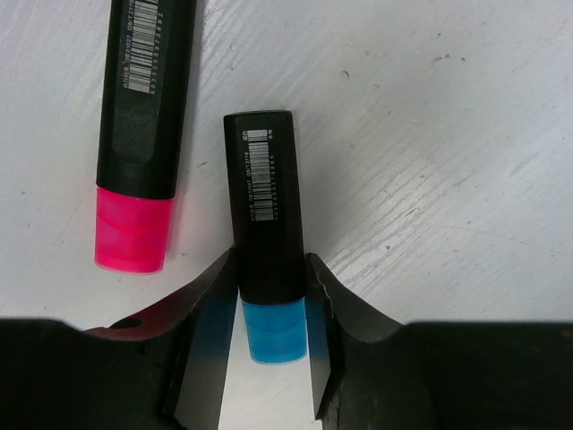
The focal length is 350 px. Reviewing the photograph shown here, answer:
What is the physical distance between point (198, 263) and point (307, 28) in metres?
0.10

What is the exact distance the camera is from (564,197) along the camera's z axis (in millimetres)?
141

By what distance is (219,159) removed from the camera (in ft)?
0.44

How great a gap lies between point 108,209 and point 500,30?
0.487 feet

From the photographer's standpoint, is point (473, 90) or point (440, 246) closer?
point (473, 90)

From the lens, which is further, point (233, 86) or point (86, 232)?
point (86, 232)

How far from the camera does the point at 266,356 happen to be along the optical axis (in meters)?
0.14

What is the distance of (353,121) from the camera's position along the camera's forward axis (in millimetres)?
128

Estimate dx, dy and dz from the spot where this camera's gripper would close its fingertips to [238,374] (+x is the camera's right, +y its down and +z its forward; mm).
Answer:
(-18, 61, 27)

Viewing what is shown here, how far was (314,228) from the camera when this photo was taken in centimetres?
14.5

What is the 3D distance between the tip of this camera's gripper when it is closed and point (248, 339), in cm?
3.7

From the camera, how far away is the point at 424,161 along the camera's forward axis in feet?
0.44

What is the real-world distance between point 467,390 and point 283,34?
117 millimetres

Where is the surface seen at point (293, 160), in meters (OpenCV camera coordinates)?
(0.002, -0.021, 0.126)

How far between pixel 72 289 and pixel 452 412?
6.56 inches

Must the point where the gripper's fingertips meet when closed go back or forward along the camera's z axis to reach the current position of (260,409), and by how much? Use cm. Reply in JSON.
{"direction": "forward", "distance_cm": 3.7}

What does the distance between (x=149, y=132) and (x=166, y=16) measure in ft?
0.11

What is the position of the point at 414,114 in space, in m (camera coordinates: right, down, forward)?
(0.047, -0.039, 0.128)

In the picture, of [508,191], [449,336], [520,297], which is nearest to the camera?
[449,336]

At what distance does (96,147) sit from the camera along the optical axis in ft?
0.43

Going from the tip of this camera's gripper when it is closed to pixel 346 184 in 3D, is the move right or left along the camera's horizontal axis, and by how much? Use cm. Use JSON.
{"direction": "right", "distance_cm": 3.0}

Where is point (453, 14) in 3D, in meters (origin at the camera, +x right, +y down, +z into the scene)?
(0.055, -0.068, 0.115)

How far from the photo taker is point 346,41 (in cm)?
11.8

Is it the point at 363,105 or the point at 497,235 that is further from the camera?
the point at 497,235

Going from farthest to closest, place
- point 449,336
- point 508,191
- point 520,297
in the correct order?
point 520,297 > point 508,191 > point 449,336

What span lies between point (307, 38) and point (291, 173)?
46mm

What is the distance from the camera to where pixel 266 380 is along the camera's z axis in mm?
178
